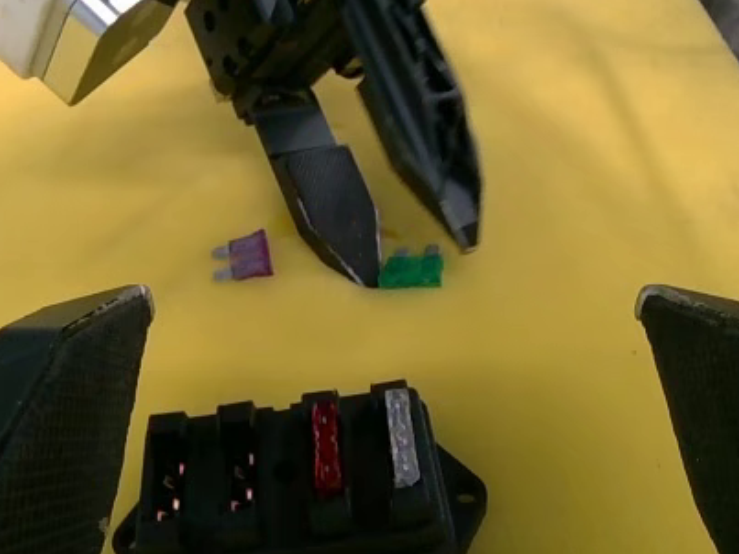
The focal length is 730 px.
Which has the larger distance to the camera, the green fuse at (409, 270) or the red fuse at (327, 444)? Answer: The green fuse lies farther out.
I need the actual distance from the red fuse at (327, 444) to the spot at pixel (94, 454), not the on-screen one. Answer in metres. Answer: They're about 0.074 m apart.
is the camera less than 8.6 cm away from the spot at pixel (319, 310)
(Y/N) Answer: N
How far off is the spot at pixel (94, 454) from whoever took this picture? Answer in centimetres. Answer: It's 8.0 cm away.
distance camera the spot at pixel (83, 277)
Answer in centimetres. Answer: Approximately 23.2 cm.
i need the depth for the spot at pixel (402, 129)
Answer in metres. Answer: 0.185 m, roughly.
